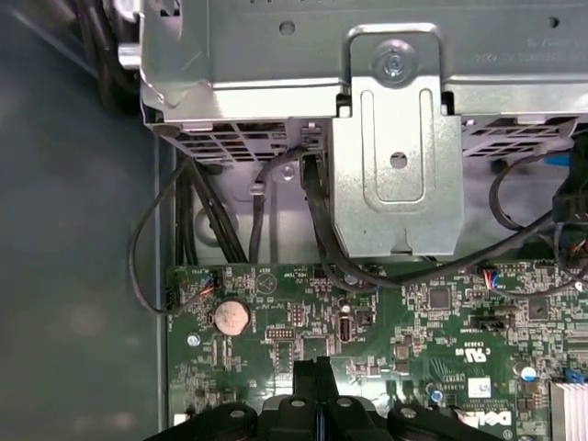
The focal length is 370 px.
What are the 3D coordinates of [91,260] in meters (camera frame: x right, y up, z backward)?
(-0.081, -0.015, -0.146)

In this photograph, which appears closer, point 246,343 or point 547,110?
point 547,110

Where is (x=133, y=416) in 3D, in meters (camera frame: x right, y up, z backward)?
(-0.079, -0.096, -0.180)

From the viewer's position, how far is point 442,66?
135mm

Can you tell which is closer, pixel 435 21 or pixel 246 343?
pixel 435 21

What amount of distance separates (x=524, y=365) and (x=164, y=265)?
0.723ft

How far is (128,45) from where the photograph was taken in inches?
5.08

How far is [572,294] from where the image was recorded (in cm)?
21.3

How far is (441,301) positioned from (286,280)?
93 mm

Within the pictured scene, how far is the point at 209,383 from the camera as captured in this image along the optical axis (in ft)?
0.710

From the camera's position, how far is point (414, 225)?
13.5cm

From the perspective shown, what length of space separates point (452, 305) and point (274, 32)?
6.91 inches

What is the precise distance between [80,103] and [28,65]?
0.086ft

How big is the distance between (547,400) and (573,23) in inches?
7.84

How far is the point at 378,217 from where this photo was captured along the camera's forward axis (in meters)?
0.135

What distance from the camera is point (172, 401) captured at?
0.217 meters

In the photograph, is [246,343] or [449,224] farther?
[246,343]

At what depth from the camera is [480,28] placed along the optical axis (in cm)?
13.4

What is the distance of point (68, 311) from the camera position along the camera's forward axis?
0.430 feet

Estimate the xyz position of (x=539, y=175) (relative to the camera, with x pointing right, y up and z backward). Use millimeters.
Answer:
(157, 31, -229)

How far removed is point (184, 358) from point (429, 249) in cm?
15.9
